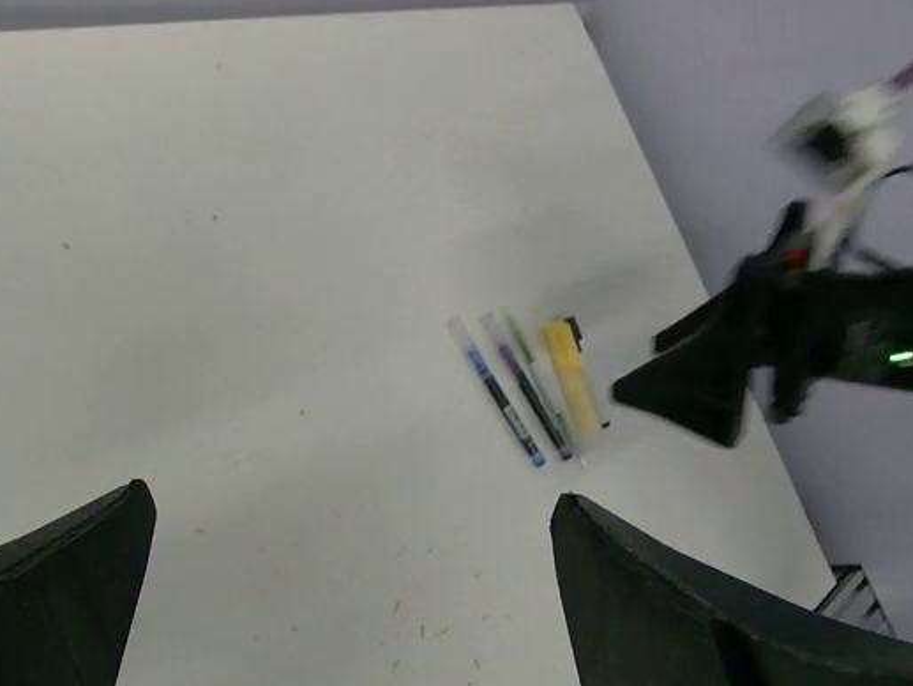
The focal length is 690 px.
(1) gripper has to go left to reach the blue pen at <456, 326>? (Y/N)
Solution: N
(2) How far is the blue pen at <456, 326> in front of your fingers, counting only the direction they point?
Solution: 341 millimeters
